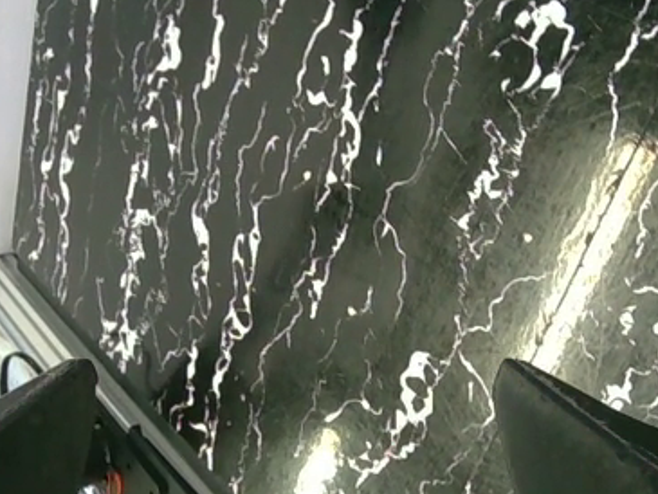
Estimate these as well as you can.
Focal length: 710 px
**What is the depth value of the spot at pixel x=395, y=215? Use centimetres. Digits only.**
40.5

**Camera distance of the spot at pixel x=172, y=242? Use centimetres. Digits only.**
56.3

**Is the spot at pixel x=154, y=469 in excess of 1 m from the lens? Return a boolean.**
False

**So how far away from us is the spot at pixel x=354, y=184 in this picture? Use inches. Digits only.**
16.7

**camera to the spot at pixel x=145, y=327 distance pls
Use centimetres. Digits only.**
60.2

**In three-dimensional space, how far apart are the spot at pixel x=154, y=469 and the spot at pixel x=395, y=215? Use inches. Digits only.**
13.6

